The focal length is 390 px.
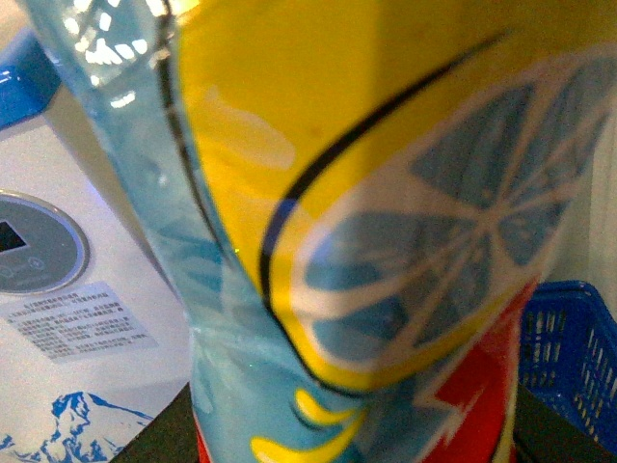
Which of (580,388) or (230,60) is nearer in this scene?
(230,60)

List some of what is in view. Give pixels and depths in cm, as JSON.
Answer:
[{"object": "drink bottle", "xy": [386, 242], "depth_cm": 5.9}, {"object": "blue slotted crate", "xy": [569, 358], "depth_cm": 60.3}, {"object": "fridge", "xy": [58, 290], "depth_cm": 26.4}]

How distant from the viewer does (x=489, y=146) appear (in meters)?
0.07

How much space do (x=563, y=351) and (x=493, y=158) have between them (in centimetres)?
67.8

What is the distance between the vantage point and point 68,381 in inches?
13.02

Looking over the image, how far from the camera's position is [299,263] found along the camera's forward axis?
60 millimetres

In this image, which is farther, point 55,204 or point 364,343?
point 55,204

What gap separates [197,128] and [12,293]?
0.943ft

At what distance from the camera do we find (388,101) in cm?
5.4

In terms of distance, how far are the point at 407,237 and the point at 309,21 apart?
34 millimetres

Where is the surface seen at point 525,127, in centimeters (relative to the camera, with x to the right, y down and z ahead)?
(4.1, -2.0, 7.1)

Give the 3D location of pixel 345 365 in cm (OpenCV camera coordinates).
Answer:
(0.6, 2.1, 6.1)

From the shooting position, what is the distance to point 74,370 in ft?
1.06

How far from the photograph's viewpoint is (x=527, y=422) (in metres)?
0.06

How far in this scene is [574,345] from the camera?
58.7cm

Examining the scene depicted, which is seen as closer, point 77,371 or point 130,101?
point 130,101

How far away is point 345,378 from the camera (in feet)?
0.20

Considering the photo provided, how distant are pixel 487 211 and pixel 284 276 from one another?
0.04m
